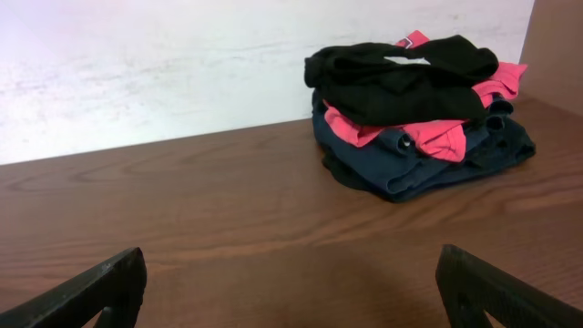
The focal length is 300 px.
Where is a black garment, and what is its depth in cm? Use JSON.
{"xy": [385, 92], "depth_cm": 34.0}
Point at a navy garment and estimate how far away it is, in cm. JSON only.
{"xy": [385, 169], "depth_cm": 34.6}
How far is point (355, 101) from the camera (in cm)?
35.4
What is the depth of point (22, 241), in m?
0.387
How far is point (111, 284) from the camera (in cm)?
7.7
